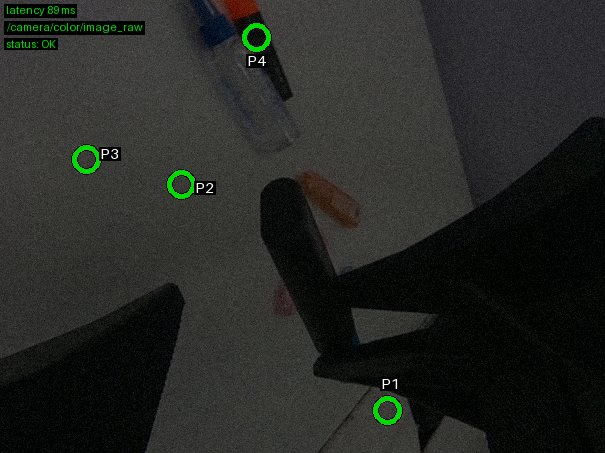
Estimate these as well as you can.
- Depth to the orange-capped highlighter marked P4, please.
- The camera is 388 mm from the orange-capped highlighter marked P4.
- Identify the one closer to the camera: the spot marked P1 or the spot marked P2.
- Going with the spot marked P2.
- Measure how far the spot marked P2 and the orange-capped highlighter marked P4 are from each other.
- approx 145 mm
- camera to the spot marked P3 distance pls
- The spot marked P3 sits about 284 mm away.
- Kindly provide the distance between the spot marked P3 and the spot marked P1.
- Best guess: 363 mm.
